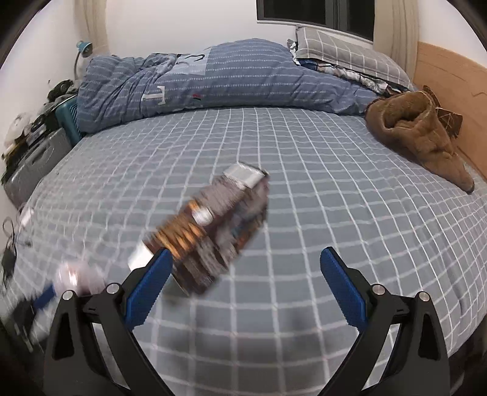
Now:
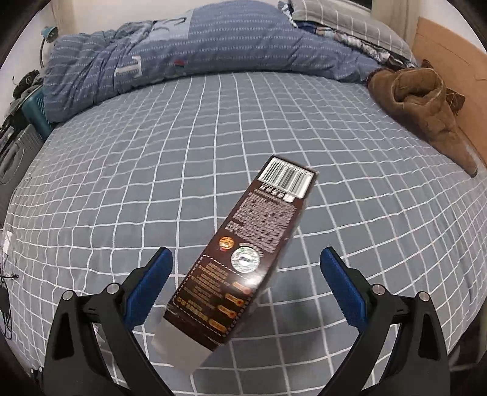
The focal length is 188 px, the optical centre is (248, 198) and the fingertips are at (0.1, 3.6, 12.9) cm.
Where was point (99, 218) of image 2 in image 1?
[117, 208]
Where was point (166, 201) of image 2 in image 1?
[171, 200]
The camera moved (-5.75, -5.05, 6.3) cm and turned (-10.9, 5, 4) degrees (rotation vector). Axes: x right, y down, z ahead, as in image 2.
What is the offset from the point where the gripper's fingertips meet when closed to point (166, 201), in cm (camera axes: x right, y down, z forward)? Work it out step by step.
Match in image 1: (171, 200)
Lens distortion: small
Without the rotation = (171, 200) rotated by (10.9, -5, -4) degrees = (149, 170)
Parallax in y = 170 − 201 = -31 px
Pixels from centre = 170 − 198 = -28 px
Depth = (focal length × move down − pixels from centre × move ahead) / parallax = (188 × (-5.05) − (-28) × 6.3) / (-31) = (-949.4 − (-176.4)) / (-31) = -773 / (-31) = 24.9 cm
Right of the camera ≈ -11.6 cm
Down from the camera ≈ 0.4 cm
From the fingertips = (right, down, depth) − fingertips = (-11.6, 0.4, 24.9) − (0.1, 3.6, 12.9) = (-11.7, -3.2, 12.0) cm
Is that point where the fingertips would close? no
